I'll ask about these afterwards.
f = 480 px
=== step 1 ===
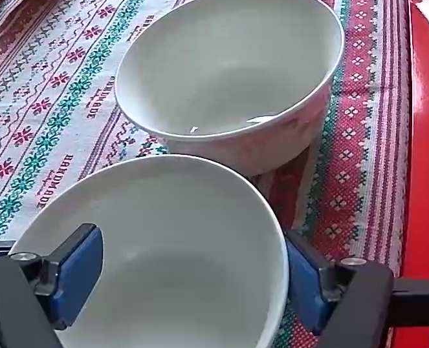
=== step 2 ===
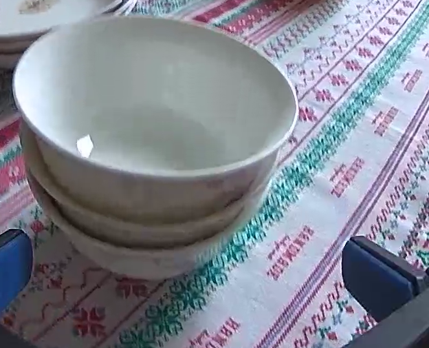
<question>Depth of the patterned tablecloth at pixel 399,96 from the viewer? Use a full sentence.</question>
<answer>Along the camera's viewing axis, the patterned tablecloth at pixel 399,96 is 35.4 centimeters out.</answer>
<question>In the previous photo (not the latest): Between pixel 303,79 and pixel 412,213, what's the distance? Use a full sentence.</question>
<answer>distance from pixel 303,79 to pixel 412,213 is roughly 8.6 centimeters</answer>
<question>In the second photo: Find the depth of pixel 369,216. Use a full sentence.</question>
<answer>The picture puts pixel 369,216 at a depth of 27.0 centimeters.</answer>
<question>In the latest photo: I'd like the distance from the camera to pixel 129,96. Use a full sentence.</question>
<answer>Pixel 129,96 sits 22.2 centimeters from the camera.</answer>
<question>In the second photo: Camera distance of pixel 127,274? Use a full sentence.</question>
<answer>Pixel 127,274 is at a depth of 19.1 centimeters.</answer>
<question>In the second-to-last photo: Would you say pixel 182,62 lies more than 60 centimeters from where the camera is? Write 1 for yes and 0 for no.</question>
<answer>0</answer>
